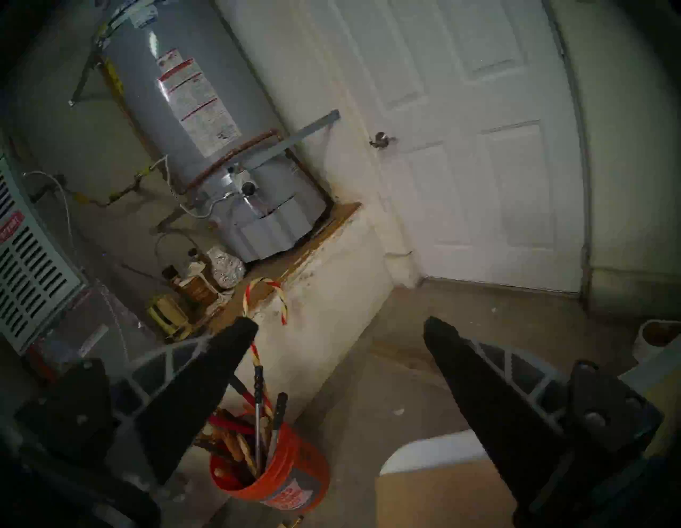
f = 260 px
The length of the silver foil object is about 216 millimeters.
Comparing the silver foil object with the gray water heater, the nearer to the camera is the gray water heater.
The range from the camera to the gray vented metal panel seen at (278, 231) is 1165 millimeters.
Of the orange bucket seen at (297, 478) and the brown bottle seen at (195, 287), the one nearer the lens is the orange bucket.
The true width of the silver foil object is 137 millimeters.
